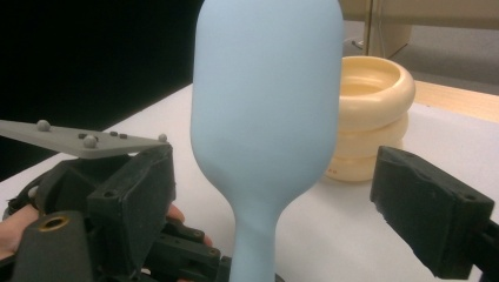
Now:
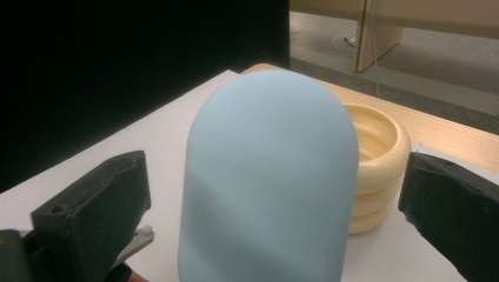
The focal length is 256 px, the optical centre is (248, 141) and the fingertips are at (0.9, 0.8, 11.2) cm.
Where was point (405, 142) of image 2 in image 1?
[410, 83]
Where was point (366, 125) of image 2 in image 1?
[369, 77]
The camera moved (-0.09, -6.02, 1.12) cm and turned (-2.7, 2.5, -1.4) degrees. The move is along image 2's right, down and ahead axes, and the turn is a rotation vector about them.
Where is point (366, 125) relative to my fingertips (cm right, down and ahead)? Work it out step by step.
Match in image 1: (369, 77)
Lens distortion: small
Without the rotation = (369, 77) rotated by (2.7, -2.5, 1.4) degrees = (359, 68)
Disparity in y = 68 − 125 = -57 px
Pixels from centre = 68 − 141 = -73 px
Depth = (focal length × move down − pixels from centre × move ahead) / disparity = (256 × (-6.02) − (-73) × 1.12) / (-57) = (-1541.12 − (-81.76)) / (-57) = -1459.36 / (-57) = 25.6 cm
Right of the camera = (x − centre x) × depth / focal length = (366 − 248) × 25.6 / 256 = 11.8 cm
Down from the camera = (y − centre y) × depth / focal length = (125 − 141) × 25.6 / 256 = -1.6 cm
Offset = (right, down, depth) − fingertips = (11.8, -1.6, 25.6) − (0.9, 0.8, 11.2) = (10.9, -2.4, 14.4) cm
Between the fingers? no
